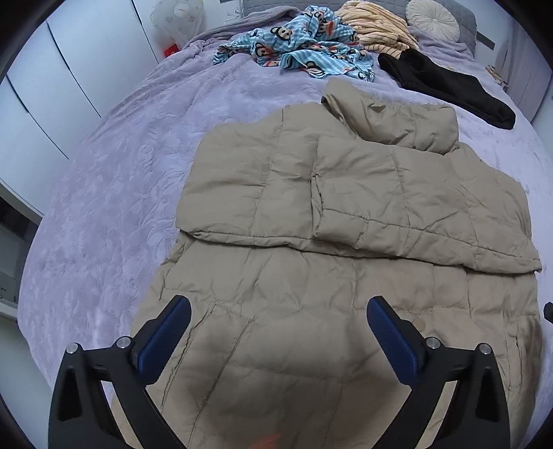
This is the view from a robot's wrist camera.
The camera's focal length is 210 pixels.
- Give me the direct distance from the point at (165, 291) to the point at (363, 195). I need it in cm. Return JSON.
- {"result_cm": 22.4}
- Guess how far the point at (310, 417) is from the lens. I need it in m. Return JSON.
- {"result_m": 0.122}
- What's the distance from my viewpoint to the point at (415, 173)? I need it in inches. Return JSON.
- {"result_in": 7.9}
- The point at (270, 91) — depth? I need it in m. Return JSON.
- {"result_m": 0.364}
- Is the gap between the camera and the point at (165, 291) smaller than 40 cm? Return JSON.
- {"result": true}
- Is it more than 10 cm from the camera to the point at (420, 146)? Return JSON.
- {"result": true}
